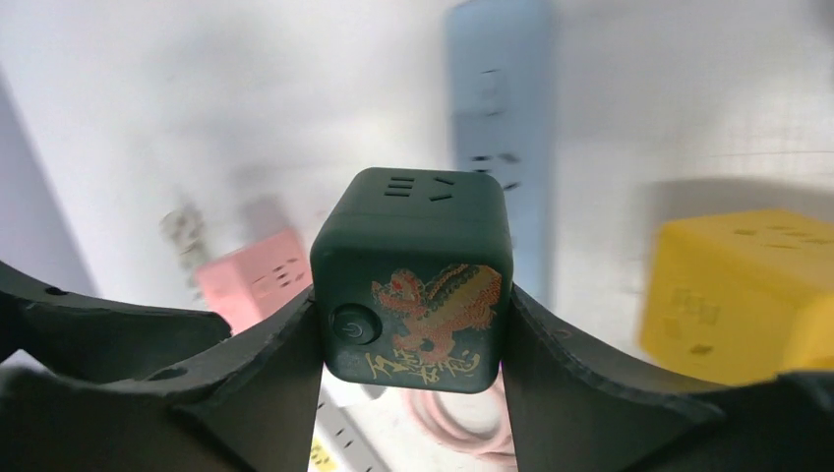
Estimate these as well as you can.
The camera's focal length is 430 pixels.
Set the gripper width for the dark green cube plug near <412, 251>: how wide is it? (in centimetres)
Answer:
About 5.2 cm.
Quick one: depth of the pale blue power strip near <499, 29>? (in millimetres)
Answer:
About 206 mm.
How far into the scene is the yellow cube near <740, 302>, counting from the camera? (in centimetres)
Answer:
About 13.5 cm.
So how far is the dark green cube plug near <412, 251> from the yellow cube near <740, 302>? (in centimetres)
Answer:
About 10.7 cm.
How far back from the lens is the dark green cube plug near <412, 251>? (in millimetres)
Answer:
About 109 mm.
